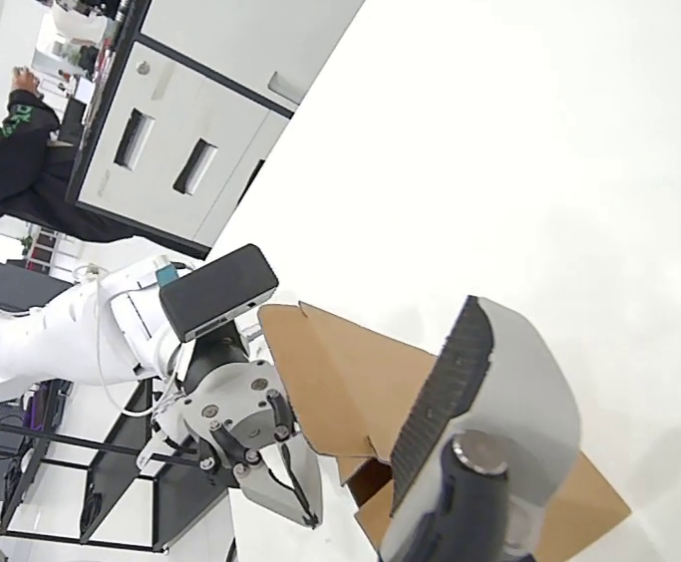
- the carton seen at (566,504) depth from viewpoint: 0.223 meters
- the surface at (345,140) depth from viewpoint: 0.526 meters
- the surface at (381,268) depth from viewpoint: 0.417 meters
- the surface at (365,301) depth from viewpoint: 0.418 meters
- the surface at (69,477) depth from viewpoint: 3.173 meters
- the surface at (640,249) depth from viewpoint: 0.271 meters
